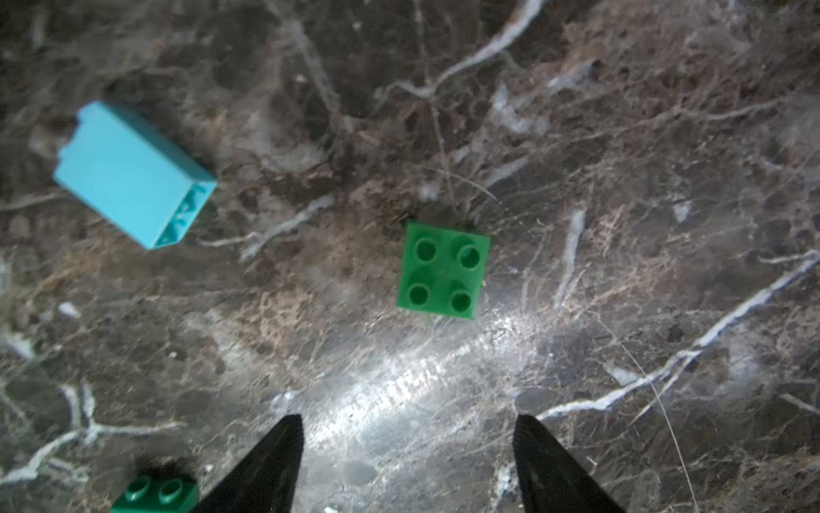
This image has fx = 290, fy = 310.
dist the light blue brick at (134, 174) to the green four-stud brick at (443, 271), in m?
about 0.117 m
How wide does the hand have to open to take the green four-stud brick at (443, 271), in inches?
about 1.2 in
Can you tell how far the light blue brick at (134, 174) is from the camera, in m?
about 0.103 m
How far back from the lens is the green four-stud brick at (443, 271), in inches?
about 4.3 in
